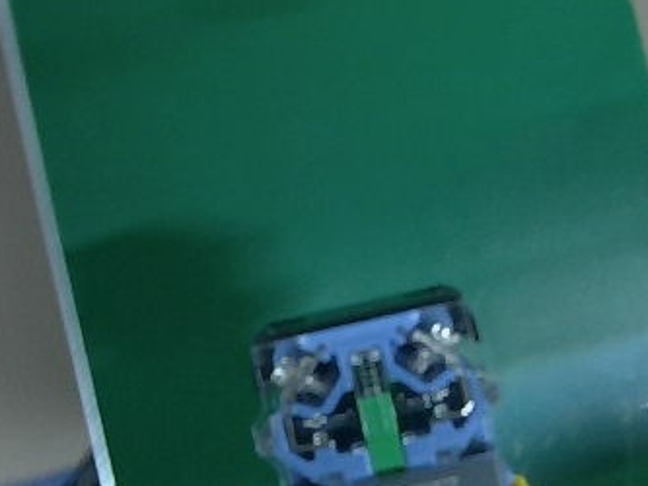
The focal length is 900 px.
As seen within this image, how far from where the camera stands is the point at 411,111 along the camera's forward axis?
0.210 m

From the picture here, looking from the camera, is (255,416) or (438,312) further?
(255,416)

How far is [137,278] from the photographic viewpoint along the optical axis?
20.1 cm

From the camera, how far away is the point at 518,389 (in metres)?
0.211

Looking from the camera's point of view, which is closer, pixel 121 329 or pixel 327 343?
pixel 327 343

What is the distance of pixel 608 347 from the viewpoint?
21.4cm

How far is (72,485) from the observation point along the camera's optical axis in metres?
0.269

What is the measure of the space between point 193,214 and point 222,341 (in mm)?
29

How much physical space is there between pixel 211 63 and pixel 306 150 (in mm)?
29

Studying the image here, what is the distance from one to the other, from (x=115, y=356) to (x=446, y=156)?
0.088m

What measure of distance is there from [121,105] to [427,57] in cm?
7.1

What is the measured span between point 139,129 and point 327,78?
0.044 meters

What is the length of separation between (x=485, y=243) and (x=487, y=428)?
7.8 centimetres

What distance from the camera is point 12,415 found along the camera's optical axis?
0.883 feet

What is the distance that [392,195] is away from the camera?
209 millimetres

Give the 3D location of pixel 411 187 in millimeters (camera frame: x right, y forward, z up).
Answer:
(20, 210, 13)

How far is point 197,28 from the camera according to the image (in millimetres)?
205

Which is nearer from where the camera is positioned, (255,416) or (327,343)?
(327,343)

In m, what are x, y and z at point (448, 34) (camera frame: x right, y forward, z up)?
(0.029, 0.212, 0.049)

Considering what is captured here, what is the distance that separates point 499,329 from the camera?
0.211m

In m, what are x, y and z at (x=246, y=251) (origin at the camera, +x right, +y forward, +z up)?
(-0.018, 0.204, -0.002)
